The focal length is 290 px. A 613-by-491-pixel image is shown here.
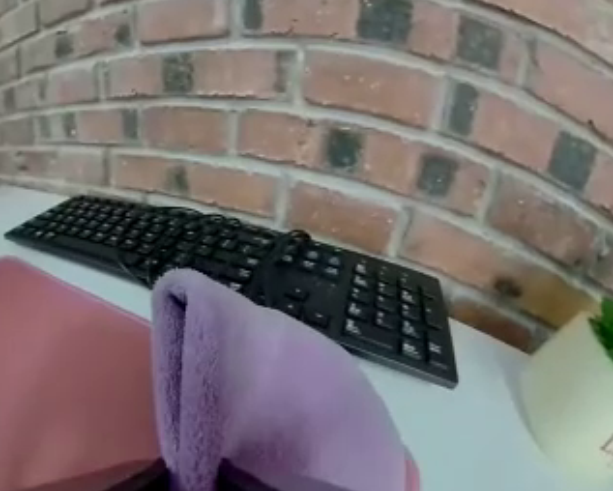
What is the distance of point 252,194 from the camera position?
0.32 meters

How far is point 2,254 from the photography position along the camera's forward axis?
0.20 metres

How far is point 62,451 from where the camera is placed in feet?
0.26

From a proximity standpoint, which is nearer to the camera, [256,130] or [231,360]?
[231,360]

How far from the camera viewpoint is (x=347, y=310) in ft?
0.68

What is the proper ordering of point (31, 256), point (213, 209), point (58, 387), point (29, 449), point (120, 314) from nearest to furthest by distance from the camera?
point (29, 449) → point (58, 387) → point (120, 314) → point (31, 256) → point (213, 209)

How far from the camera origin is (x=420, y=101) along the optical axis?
0.834 ft

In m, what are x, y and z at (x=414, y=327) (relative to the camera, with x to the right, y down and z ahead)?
(0.078, 0.054, 0.208)

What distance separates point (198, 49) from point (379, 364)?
32.5cm

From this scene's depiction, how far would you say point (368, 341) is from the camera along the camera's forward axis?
0.614ft

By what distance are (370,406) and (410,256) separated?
0.645 feet

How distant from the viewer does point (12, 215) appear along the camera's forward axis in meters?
0.28

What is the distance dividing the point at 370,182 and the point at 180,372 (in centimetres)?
24.8

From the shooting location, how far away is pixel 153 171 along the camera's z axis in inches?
13.06

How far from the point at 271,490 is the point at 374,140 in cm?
27.2

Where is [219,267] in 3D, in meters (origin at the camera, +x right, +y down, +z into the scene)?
(-0.066, 0.016, 0.221)

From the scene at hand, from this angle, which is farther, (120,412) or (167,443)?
(120,412)

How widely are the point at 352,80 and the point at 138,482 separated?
305 mm

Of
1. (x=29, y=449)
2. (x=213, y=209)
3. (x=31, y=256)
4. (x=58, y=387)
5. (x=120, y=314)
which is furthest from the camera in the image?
(x=213, y=209)

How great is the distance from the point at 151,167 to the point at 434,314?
33.6cm

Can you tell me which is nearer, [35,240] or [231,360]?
[231,360]

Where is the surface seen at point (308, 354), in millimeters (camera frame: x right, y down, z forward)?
(2, 44, 116)

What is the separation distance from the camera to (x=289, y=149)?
293 millimetres
